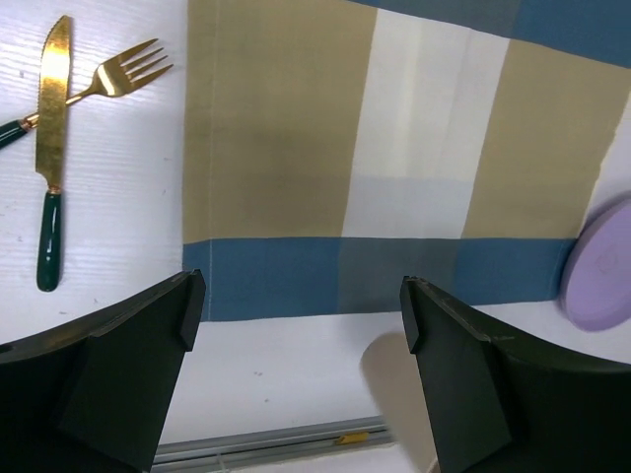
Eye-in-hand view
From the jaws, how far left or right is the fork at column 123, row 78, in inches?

5.1 inches to the left

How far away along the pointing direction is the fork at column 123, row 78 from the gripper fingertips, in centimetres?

around 17.3 centimetres

